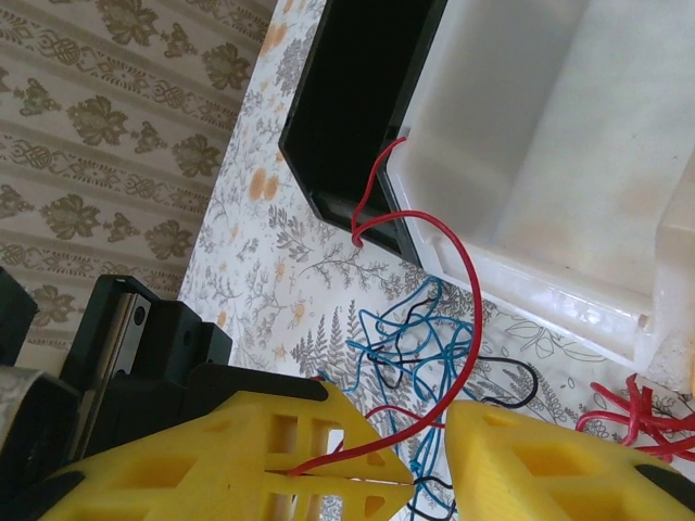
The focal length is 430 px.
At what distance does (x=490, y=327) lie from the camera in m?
0.222

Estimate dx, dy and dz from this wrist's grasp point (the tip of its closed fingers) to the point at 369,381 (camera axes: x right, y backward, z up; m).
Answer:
(0.012, -0.190, -0.046)

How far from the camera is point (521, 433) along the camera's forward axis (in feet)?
0.238

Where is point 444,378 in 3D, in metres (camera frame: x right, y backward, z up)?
(0.053, -0.237, -0.066)

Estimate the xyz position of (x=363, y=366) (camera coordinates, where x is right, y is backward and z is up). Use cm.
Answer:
(0.9, -29.2, -7.3)

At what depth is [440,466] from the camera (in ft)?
0.747

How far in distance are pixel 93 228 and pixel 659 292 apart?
68.5 centimetres

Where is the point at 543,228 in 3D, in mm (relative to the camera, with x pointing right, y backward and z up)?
(95, -208, 16)

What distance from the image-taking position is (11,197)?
1.816 ft

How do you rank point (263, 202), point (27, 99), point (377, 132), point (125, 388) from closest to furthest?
point (125, 388) < point (377, 132) < point (263, 202) < point (27, 99)

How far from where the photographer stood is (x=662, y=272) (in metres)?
0.111

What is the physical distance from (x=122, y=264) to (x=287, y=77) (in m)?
0.393

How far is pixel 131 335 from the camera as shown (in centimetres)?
13.2

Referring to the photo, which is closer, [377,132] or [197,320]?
[197,320]

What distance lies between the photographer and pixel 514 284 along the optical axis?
0.566ft

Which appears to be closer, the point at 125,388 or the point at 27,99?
the point at 125,388

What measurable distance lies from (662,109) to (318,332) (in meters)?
0.258

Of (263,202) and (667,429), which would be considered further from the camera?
(263,202)

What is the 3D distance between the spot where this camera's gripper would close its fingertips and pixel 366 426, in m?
0.036

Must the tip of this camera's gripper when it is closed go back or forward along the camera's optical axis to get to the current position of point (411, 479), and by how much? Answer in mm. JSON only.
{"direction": "forward", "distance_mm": 29}

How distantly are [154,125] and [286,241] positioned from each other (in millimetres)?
349

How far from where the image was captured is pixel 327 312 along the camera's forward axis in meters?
0.337

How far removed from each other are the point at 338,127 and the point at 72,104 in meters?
0.456

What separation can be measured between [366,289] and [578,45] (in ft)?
0.625

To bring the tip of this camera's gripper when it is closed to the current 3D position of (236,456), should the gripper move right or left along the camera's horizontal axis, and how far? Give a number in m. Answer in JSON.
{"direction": "left", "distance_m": 0.020}

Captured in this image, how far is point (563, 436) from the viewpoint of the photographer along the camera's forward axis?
71 millimetres

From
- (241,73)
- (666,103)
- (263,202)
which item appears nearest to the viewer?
(666,103)
